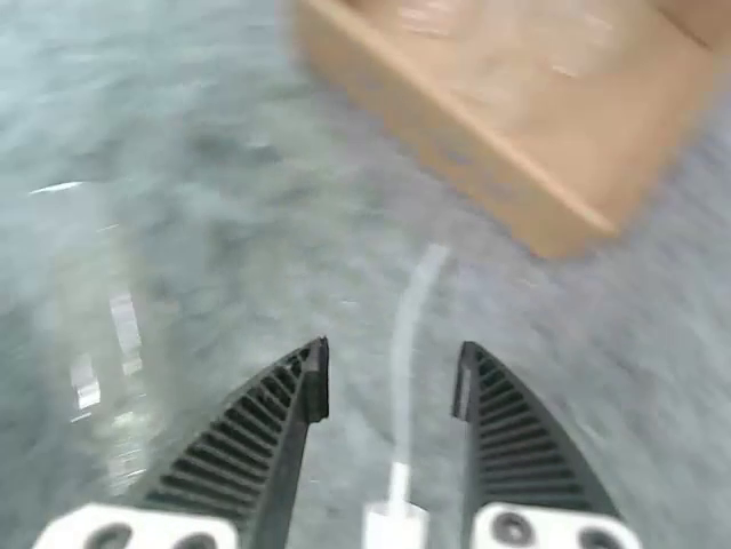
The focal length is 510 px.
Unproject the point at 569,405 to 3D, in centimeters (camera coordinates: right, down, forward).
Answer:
(8.3, 5.6, 22.3)

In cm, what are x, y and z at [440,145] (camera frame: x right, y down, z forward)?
(2.8, -5.6, 22.3)

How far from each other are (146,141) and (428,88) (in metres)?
0.132

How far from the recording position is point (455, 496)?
0.214m

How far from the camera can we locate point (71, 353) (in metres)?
0.215

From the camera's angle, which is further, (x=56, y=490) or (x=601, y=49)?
(x=601, y=49)

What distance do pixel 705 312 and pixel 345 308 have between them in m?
0.164

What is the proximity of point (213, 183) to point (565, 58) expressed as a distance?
7.44 inches

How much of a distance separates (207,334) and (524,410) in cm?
15.4

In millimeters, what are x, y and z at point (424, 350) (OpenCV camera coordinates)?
(21, 33, 224)

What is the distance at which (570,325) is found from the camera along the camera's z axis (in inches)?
9.09

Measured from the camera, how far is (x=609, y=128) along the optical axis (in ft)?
0.855

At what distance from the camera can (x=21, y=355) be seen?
213 mm

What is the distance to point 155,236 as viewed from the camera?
22.9 centimetres

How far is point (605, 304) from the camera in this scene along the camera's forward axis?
23.4cm

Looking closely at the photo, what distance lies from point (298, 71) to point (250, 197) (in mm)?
68

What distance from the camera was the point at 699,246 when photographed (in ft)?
0.795

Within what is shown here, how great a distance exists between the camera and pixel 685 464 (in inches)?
8.69

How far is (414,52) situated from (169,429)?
210mm
